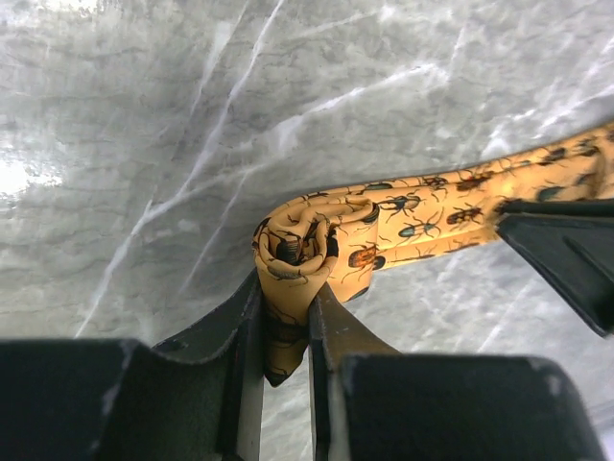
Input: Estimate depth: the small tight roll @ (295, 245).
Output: The depth is 4.9 inches.
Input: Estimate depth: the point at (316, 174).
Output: The depth is 6.8 inches.
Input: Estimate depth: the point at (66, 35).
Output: The depth is 4.4 inches.
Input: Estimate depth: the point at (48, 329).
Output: The depth is 5.7 inches.
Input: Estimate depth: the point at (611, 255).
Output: The depth is 7.6 inches.
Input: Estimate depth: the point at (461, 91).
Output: The depth is 7.6 inches.
